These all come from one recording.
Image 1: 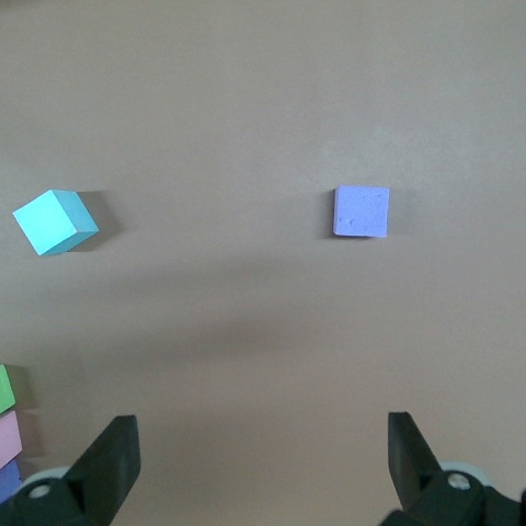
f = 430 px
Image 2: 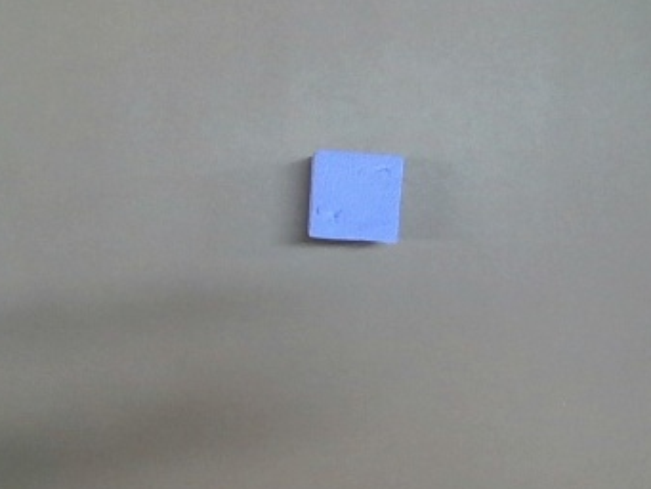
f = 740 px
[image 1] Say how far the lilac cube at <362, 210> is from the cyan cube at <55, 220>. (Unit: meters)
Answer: ~0.38 metres
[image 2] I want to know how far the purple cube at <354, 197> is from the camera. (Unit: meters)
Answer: ~0.50 metres
